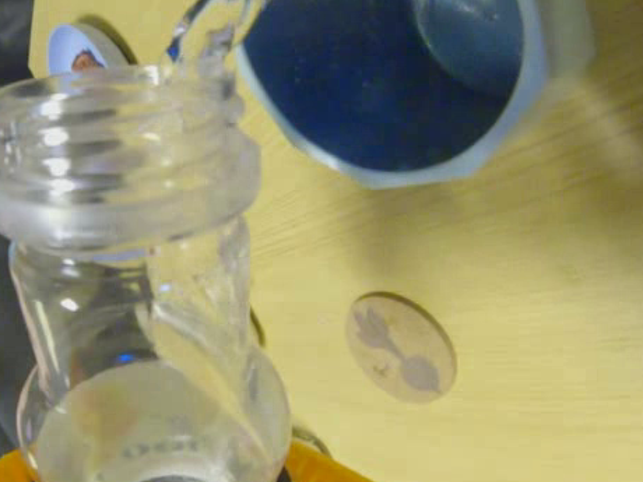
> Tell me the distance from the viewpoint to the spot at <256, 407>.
The spot at <256, 407> has a depth from the camera of 3.8 inches.
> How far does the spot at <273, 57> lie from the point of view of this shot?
The z-distance from the camera to the spot at <273, 57> is 4.3 inches.
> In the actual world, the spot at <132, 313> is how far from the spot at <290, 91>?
The spot at <132, 313> and the spot at <290, 91> are 2.9 inches apart.
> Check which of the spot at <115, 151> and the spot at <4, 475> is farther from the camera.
For the spot at <115, 151> versus the spot at <4, 475>, the deeper object is the spot at <4, 475>.
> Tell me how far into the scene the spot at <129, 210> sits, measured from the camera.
The image puts the spot at <129, 210> at a depth of 2.5 inches.
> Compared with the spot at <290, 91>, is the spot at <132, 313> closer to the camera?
yes
